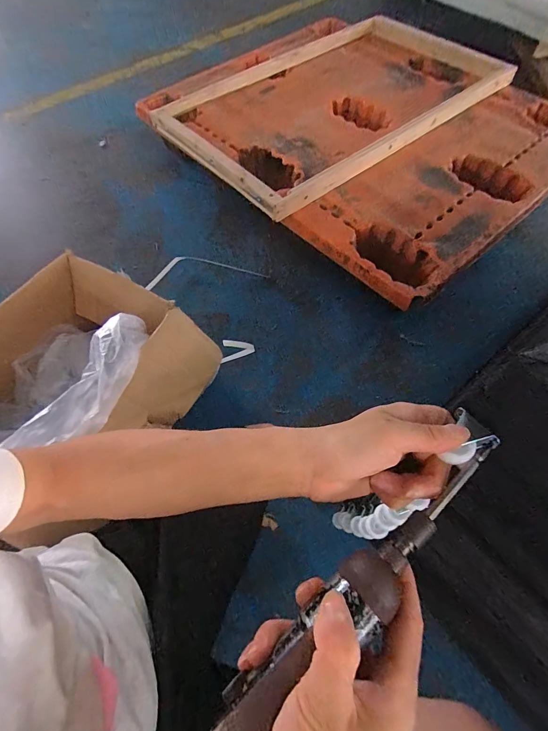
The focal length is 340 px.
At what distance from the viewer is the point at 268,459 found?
0.874 feet

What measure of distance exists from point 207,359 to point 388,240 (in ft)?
1.805

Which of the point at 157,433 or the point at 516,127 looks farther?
the point at 516,127

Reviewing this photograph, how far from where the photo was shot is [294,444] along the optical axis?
0.263 metres

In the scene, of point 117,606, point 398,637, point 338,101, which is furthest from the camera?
point 338,101

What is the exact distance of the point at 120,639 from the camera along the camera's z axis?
35.8cm

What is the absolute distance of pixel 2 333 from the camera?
702 mm

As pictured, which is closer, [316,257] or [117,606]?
[117,606]

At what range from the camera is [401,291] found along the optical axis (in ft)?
2.582

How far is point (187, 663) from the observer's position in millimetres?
388

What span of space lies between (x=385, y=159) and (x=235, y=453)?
1028 mm

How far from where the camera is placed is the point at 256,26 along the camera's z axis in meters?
1.803

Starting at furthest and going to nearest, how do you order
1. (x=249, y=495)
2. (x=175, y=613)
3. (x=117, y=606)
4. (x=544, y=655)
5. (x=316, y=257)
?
(x=316, y=257)
(x=544, y=655)
(x=175, y=613)
(x=117, y=606)
(x=249, y=495)

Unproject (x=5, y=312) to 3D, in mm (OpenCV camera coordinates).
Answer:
(-548, -109, 694)

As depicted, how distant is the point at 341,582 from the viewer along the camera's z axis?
223 millimetres

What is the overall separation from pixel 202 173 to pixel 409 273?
2.718 feet

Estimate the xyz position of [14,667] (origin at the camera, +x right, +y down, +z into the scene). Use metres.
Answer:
(-0.182, 0.212, 0.240)

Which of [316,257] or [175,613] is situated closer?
[175,613]

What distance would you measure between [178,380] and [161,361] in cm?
4.7

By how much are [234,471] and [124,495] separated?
99mm

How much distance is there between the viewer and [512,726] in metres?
0.573

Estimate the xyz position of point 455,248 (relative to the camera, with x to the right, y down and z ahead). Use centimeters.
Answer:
(43.1, -27.8, 82.5)

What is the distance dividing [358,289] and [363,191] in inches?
10.87
